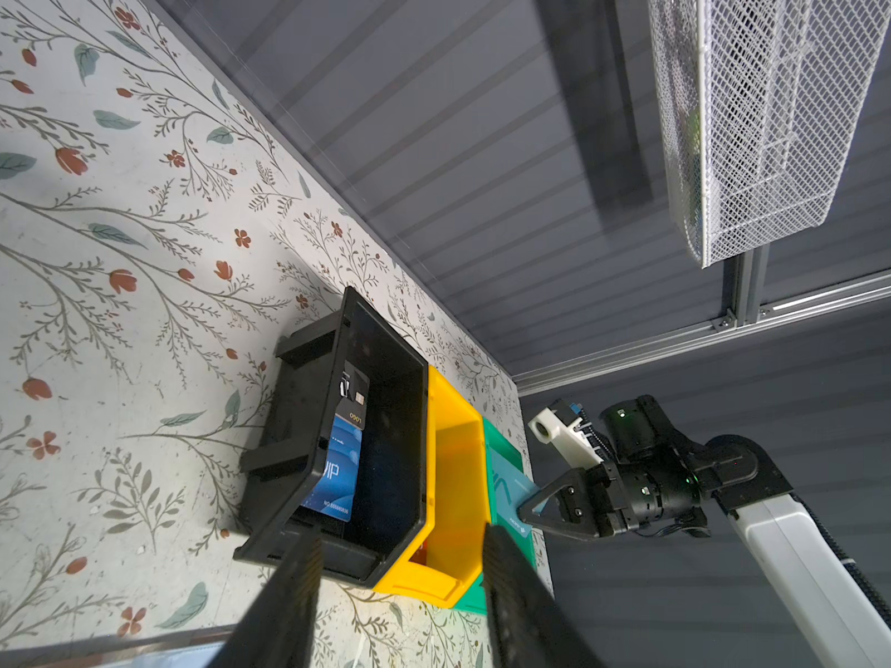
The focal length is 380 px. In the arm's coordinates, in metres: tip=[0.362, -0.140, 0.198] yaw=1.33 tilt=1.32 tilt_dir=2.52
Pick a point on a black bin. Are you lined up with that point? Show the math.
Black bin: at (294, 457)
Where the gripper would land if lowered straight down: (90, 589)
Gap right in the image ≈ 0.058 m
Gap up in the image ≈ 0.064 m
Image right, in the arm's axes = (cos(yaw), sin(yaw)) = (cos(1.33), sin(1.33)) = (0.238, 0.971)
Image up, in the arm's axes = (-sin(yaw), cos(yaw)) = (-0.971, 0.238)
Move = gap right × image right + gap up × image up = 0.058 × (0.238, 0.971) + 0.064 × (-0.971, 0.238) = (-0.048, 0.072) m
New position = tip + move = (0.362, -0.140) + (-0.048, 0.072) = (0.314, -0.068) m
Distance to move = √((-0.048)² + 0.072²) = 0.087 m
Lined up (within 0.02 m)? 0.087 ≥ 0.02, so no
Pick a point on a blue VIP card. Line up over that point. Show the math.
Blue VIP card: at (328, 499)
Where the gripper would land if lowered straight down: (90, 589)
Gap right in the image ≈ 0.128 m
Gap up in the image ≈ 0.062 m
Image right, in the arm's axes = (cos(yaw), sin(yaw)) = (cos(1.33), sin(1.33)) = (0.238, 0.971)
Image up, in the arm's axes = (-sin(yaw), cos(yaw)) = (-0.971, 0.238)
Move = gap right × image right + gap up × image up = 0.128 × (0.238, 0.971) + 0.062 × (-0.971, 0.238) = (-0.030, 0.139) m
New position = tip + move = (0.362, -0.140) + (-0.030, 0.139) = (0.332, -0.001) m
Distance to move = √((-0.030)² + 0.139²) = 0.142 m
Already lined up (within 0.02 m)? 0.142 ≥ 0.02, so no
